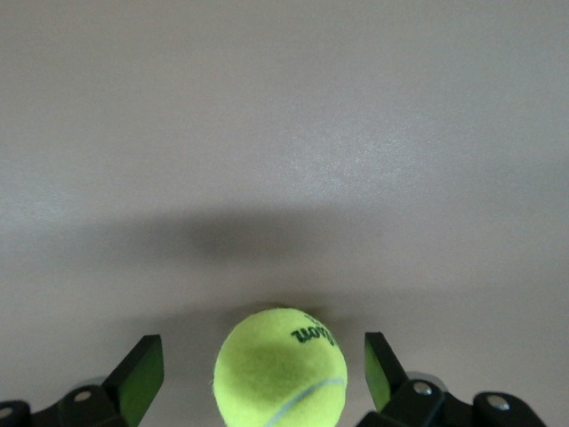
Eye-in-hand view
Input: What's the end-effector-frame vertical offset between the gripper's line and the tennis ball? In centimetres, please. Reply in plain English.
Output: On the wrist cam picture, the tennis ball is away from where the fingers aim, vertically, by 0.4 centimeters down.
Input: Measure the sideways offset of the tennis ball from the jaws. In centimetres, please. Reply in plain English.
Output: To be in line with the tennis ball, the fingertips should slide 0.8 centimeters to the right.
